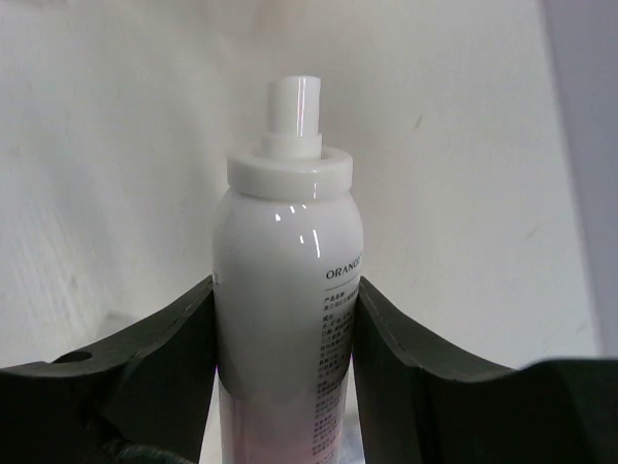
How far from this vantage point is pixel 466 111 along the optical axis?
1.236ft

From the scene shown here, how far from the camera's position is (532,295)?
414mm

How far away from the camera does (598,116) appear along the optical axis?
40.0cm

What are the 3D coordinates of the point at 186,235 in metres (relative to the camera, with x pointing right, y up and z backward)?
(-0.097, -0.003, -0.318)

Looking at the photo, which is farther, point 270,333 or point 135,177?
point 135,177

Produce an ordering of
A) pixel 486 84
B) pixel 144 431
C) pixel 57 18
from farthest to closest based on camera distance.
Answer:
1. pixel 486 84
2. pixel 57 18
3. pixel 144 431

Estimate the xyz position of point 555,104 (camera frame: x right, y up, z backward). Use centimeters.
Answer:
(24.6, 12.7, -40.3)

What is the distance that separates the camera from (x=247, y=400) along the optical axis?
12.3 centimetres

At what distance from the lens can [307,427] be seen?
12.6 centimetres

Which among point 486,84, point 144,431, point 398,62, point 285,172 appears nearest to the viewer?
point 144,431

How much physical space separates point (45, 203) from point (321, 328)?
0.27 metres

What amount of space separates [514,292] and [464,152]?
0.497 ft

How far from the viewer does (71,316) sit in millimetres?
300

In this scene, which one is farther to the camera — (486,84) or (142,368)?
(486,84)

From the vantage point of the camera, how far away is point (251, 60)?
32.2 cm

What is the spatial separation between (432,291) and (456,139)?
0.14m

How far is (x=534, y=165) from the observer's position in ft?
1.32

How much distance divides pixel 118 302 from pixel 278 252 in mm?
253

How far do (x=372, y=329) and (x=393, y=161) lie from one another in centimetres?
28.5

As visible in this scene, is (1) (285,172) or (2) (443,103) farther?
(2) (443,103)

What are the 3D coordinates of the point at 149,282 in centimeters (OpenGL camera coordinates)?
(-12.5, -3.9, -31.4)

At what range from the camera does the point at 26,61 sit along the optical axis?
0.921 ft
